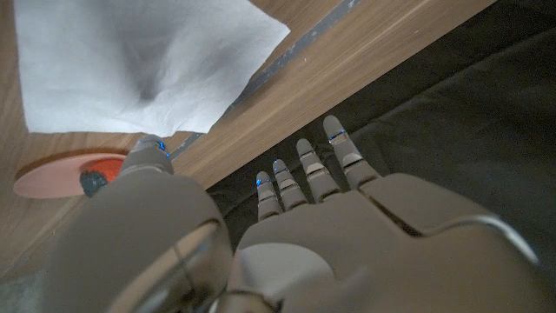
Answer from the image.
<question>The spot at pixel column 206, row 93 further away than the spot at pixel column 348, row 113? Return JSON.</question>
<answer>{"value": false}</answer>
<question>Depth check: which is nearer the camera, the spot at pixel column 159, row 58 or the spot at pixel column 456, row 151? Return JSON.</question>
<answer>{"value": "spot at pixel column 159, row 58"}</answer>
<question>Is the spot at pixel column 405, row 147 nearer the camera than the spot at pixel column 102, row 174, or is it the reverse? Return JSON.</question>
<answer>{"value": "spot at pixel column 102, row 174"}</answer>
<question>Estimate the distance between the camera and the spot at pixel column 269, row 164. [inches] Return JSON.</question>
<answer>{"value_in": 19.2}</answer>
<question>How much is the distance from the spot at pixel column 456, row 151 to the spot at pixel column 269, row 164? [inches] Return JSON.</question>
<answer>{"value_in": 14.0}</answer>
